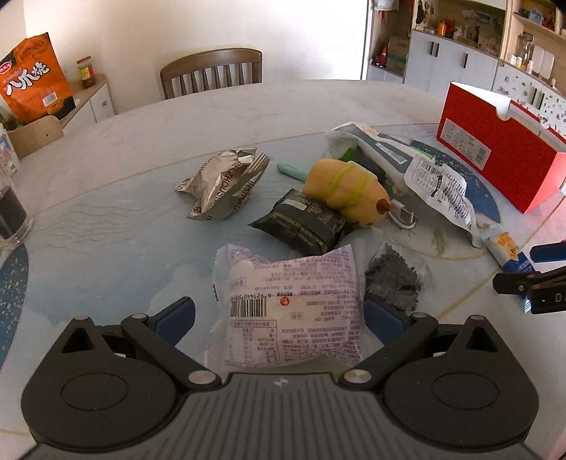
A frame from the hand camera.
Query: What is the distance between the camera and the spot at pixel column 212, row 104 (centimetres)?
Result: ~45.1 centimetres
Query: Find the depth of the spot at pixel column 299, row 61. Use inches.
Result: ~42.7 inches
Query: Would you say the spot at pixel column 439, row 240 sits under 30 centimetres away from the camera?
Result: yes
